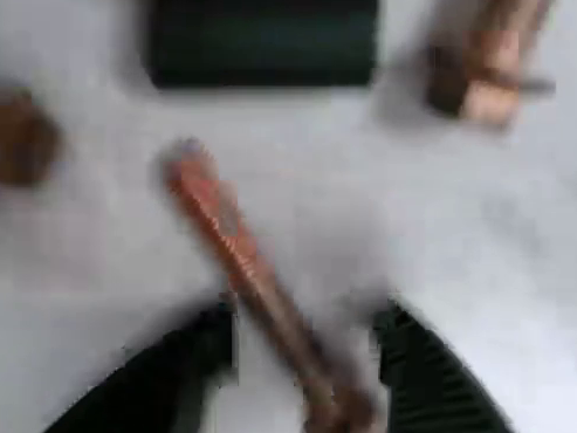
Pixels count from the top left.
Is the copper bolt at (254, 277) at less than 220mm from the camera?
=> Yes
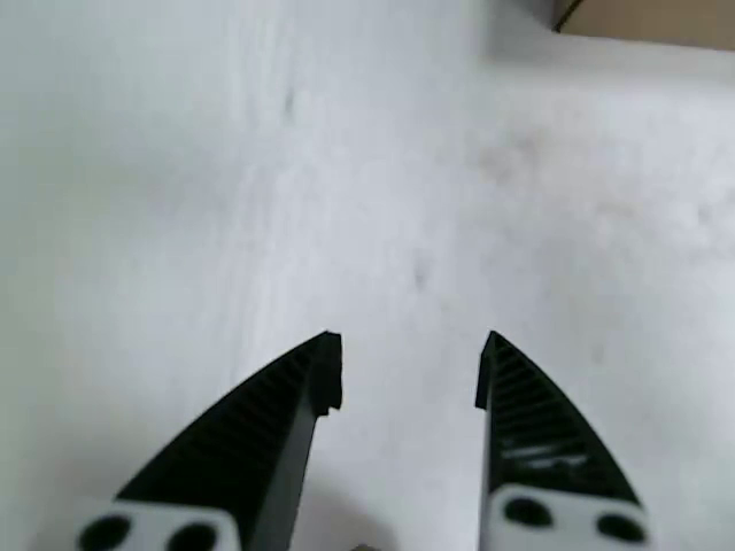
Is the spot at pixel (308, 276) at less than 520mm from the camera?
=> Yes
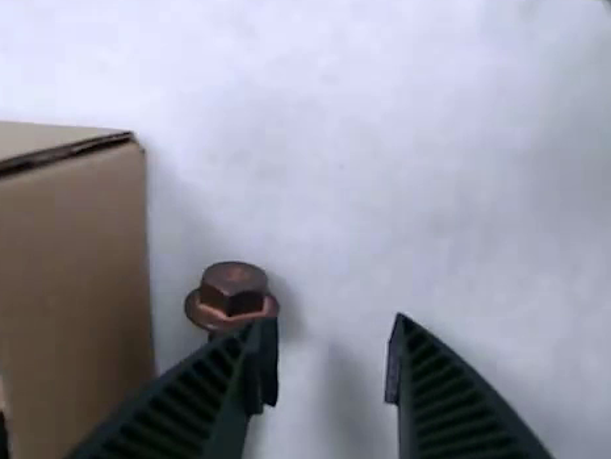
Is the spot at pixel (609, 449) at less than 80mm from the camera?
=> No
